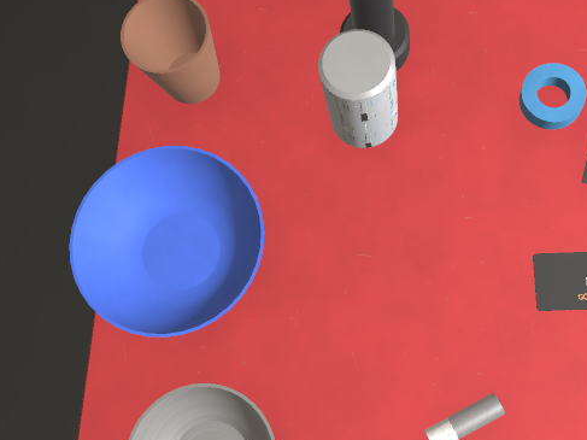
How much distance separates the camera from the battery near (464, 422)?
About 69.9 centimeters from the camera.
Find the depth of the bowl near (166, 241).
Roughly 80.1 centimeters.
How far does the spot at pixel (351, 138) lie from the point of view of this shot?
Depth: 77.9 centimeters.
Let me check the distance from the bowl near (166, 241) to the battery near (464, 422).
Somewhere around 32.6 centimeters.
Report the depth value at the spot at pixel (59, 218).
It's 158.9 centimeters away.
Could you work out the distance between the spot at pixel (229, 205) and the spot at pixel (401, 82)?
Around 21.1 centimeters, point to point.
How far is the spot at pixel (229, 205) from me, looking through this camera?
I'd say 78.7 centimeters.
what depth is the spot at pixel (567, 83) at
Around 77.2 centimeters.
